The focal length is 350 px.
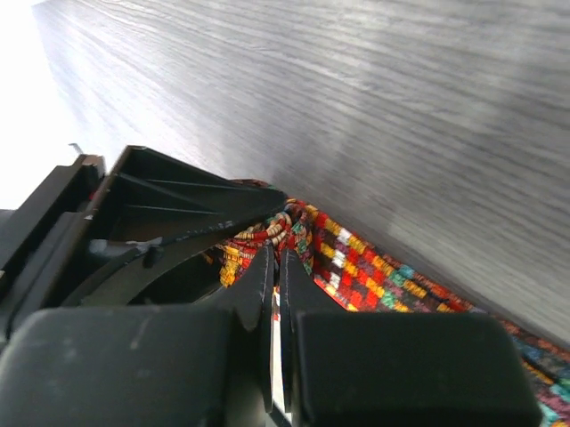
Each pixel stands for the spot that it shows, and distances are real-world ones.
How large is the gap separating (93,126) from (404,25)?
1.586 feet

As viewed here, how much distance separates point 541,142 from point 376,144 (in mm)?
53

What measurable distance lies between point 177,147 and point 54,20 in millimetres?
329

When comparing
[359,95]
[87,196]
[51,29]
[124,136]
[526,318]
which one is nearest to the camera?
[526,318]

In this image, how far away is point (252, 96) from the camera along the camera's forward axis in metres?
0.181

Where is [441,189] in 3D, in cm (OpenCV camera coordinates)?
(5.3, -0.8, 11.8)

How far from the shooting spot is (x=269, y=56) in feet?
0.529

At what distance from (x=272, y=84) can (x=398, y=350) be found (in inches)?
6.08

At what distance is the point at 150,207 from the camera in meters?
0.153

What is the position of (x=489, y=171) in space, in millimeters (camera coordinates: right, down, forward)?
(61, -13, 104)

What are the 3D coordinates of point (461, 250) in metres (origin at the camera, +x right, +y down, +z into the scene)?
(0.061, 0.013, 0.120)

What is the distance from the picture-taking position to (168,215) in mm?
150

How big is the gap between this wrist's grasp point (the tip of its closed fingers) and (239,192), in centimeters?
4.1

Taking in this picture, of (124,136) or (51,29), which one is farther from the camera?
(51,29)

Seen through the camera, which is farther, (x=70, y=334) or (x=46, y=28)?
(x=46, y=28)

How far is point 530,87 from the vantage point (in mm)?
90

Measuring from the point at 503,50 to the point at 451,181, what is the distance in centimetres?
4.0

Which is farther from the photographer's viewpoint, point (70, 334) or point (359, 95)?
point (359, 95)

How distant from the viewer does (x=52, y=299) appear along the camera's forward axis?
96 mm

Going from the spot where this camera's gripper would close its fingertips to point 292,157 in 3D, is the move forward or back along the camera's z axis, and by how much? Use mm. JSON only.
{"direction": "forward", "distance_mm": 23}

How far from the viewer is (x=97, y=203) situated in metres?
0.128

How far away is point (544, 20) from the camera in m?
0.083

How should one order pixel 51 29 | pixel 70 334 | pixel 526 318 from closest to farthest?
pixel 70 334
pixel 526 318
pixel 51 29

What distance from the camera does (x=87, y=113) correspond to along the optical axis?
480mm

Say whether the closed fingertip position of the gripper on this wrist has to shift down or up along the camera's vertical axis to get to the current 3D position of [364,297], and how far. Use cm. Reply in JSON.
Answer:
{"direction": "down", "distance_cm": 2.0}

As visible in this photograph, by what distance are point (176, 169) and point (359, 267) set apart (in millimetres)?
98

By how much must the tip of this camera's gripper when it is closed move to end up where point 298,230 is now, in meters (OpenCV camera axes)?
(0.009, -0.010, 0.014)
